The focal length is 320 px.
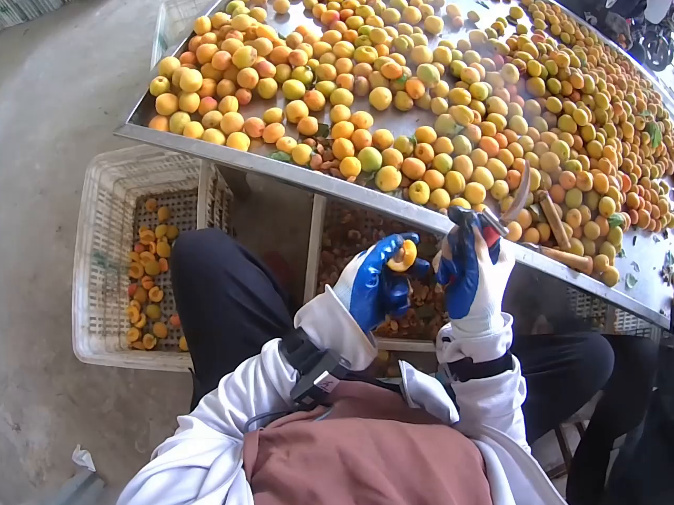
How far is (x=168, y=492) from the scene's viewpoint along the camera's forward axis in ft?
0.616

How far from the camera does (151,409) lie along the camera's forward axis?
29.69 inches

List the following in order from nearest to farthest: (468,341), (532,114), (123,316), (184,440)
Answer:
(184,440)
(468,341)
(532,114)
(123,316)

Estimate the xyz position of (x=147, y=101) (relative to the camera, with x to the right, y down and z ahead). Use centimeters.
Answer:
(-36.1, -29.4, 49.7)

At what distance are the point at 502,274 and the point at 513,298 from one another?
0.894 meters

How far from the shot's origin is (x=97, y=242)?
65.2 cm

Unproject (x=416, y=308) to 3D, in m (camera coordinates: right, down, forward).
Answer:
(0.186, 0.131, 0.731)

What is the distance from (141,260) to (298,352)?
70.9 cm

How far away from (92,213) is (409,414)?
80.9 cm

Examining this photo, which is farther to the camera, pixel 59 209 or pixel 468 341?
pixel 59 209

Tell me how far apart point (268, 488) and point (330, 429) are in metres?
0.085

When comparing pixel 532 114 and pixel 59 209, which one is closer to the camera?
pixel 532 114

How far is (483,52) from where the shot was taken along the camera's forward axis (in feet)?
1.966

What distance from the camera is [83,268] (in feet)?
1.940

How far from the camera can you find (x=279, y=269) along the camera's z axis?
90.0cm

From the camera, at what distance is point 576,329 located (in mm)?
767

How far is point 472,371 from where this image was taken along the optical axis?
341mm

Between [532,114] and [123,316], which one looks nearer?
[532,114]

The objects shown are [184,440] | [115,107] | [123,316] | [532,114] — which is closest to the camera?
[184,440]

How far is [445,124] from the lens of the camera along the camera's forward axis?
1.718 feet

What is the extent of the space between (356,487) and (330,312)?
0.194m

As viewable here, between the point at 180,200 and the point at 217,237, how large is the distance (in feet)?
1.951

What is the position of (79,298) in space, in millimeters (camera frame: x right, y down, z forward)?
(-594, 115, 569)
